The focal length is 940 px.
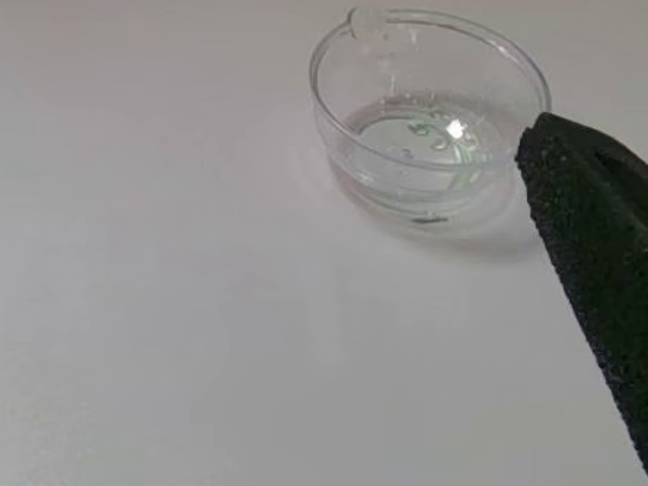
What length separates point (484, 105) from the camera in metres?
0.417

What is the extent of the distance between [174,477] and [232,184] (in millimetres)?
126

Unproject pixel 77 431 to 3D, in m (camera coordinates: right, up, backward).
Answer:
(-0.079, -0.061, -0.299)

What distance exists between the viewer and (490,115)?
417mm

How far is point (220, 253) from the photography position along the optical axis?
1.162ft

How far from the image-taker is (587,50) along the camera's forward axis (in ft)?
1.514

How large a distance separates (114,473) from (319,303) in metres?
0.097

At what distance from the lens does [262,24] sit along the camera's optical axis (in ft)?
1.462

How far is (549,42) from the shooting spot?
0.461 m

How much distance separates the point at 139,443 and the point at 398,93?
0.196m

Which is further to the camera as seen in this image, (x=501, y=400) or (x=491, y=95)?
(x=491, y=95)

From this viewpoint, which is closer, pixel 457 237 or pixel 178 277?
pixel 178 277

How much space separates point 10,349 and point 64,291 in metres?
0.031

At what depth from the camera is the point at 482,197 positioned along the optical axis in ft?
1.289

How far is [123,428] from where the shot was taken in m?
0.303

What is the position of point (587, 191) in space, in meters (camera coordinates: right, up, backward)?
(0.029, 0.006, -0.119)

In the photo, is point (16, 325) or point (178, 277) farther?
point (178, 277)

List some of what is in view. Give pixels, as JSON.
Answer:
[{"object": "beaker", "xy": [332, 92]}]
